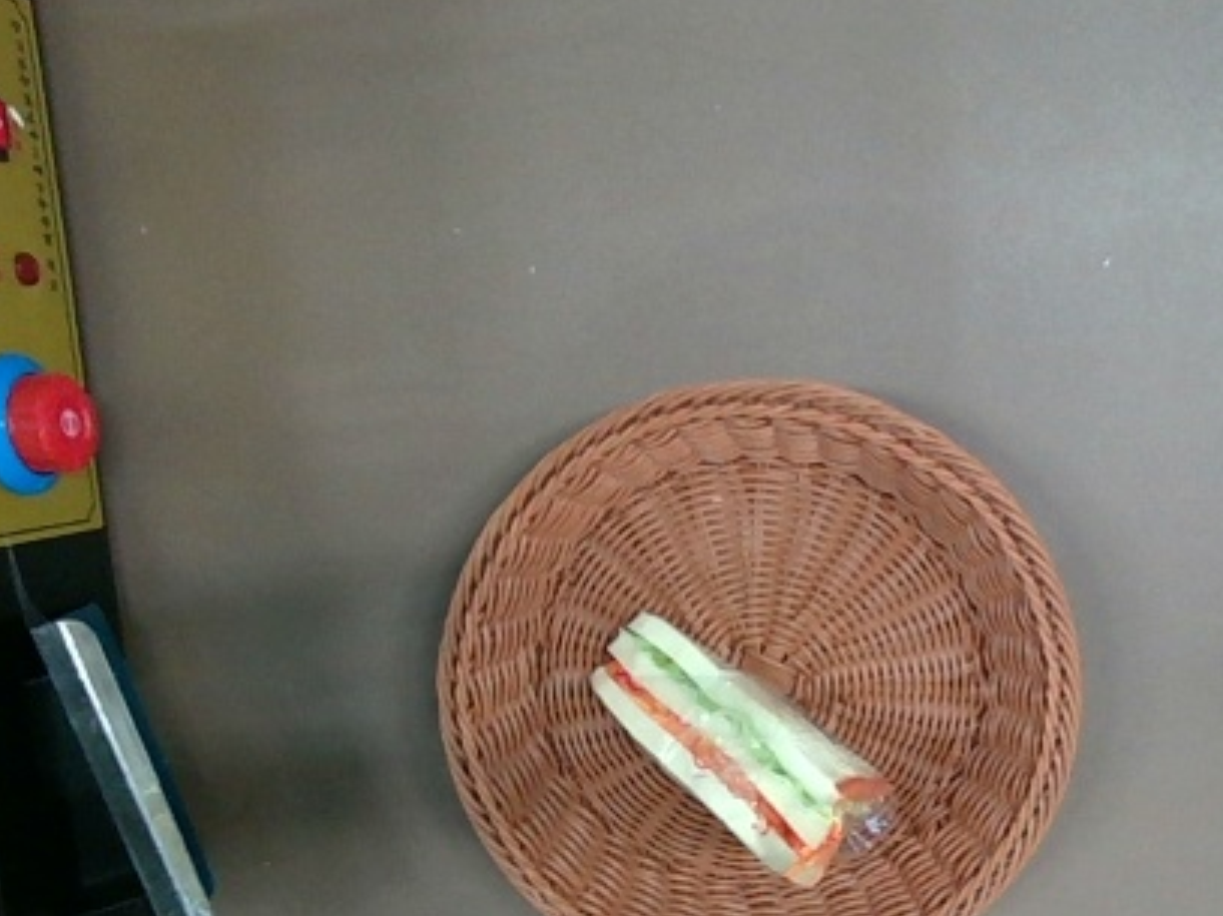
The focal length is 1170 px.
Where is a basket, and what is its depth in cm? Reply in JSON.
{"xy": [536, 641], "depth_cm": 57.0}
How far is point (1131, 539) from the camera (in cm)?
57.0
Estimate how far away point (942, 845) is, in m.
0.57
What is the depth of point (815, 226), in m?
0.54
